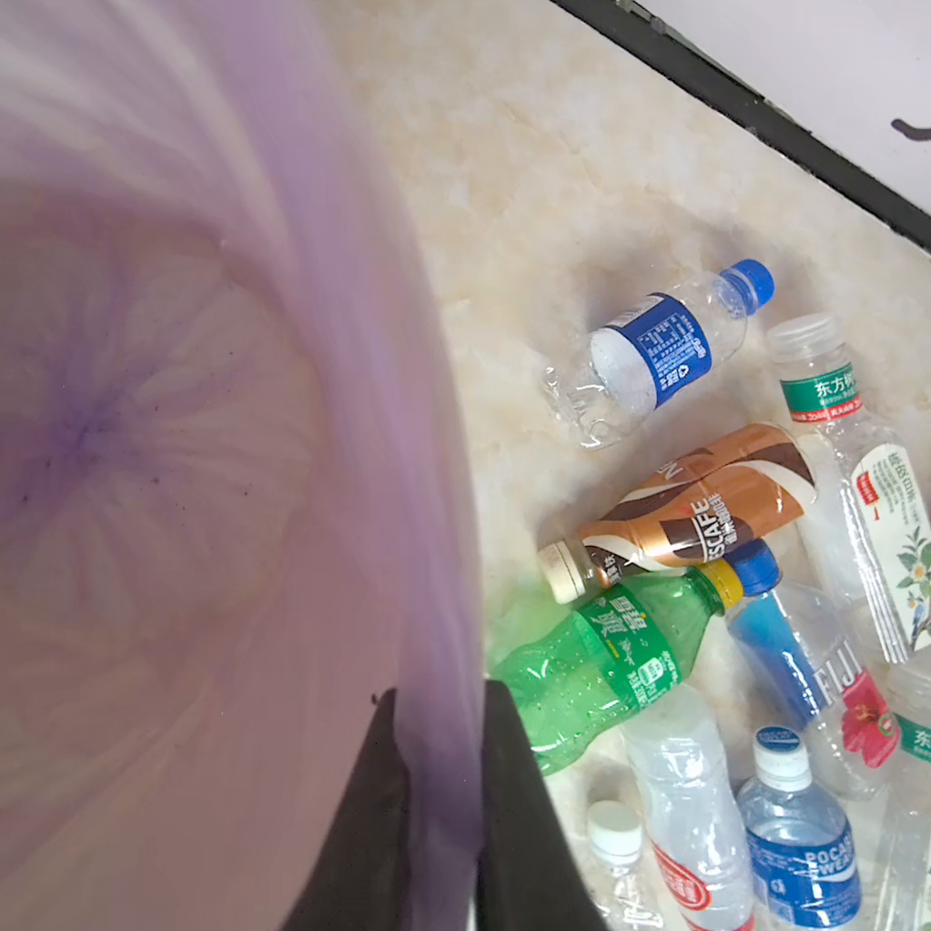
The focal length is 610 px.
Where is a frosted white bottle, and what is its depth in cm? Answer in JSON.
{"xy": [868, 532], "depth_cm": 36.6}
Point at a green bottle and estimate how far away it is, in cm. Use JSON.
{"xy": [620, 650], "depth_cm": 34.0}
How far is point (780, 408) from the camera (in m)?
0.416
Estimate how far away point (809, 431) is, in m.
0.382
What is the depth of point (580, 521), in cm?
39.4
